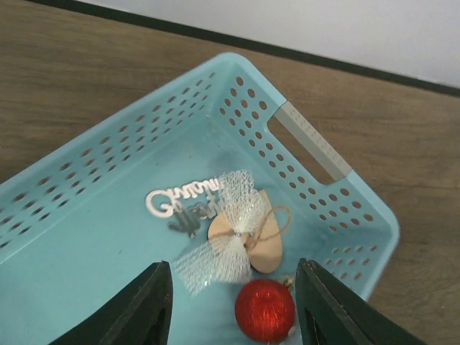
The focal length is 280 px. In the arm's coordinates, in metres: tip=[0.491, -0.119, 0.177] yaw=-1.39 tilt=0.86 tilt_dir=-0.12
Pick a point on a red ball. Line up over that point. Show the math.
Red ball: pixel (264, 305)
Where the gripper would land: (172, 282)
Gap right in the image ~ 0.066 m
Gap up in the image ~ -0.017 m
Image right, in the arm's axes = (cos(yaw), sin(yaw)) = (cos(-1.39), sin(-1.39)) = (0.180, -0.984)
Image up, in the arm's axes = (-sin(yaw), cos(yaw)) = (0.984, 0.180)
Move = gap right * image right + gap up * image up = 0.066 * (0.180, -0.984) + (-0.017) * (0.984, 0.180) = (-0.005, -0.068) m
New position = tip + move = (0.491, -0.119) + (-0.005, -0.068) = (0.486, -0.187) m
Distance to move = sqrt((-0.005)**2 + (-0.068)**2) = 0.068 m
Lined up before the move (within 0.02 m)? 0.068 >= 0.02, so no
